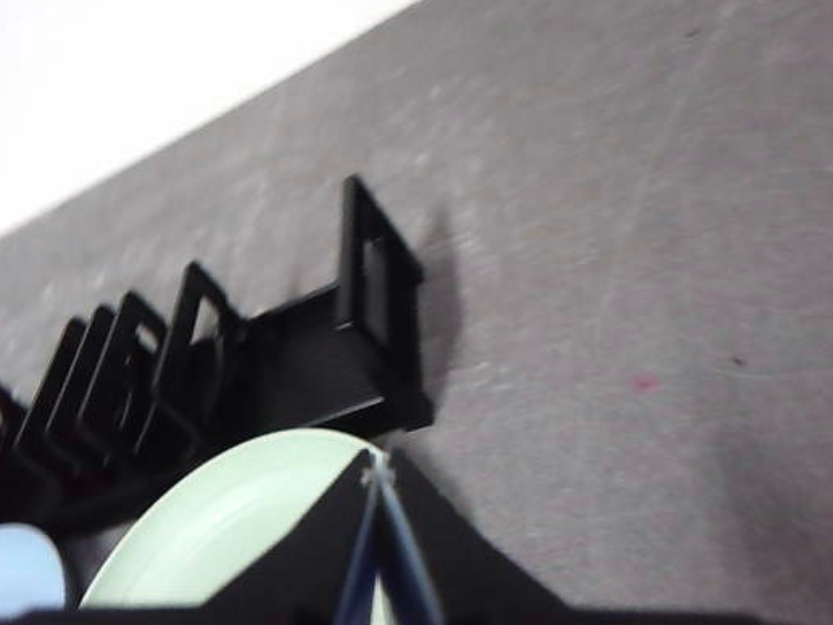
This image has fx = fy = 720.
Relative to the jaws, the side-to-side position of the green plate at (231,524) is 7.7 cm to the left.
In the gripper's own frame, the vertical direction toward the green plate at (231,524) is down.
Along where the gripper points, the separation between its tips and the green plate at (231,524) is 20.0 cm.
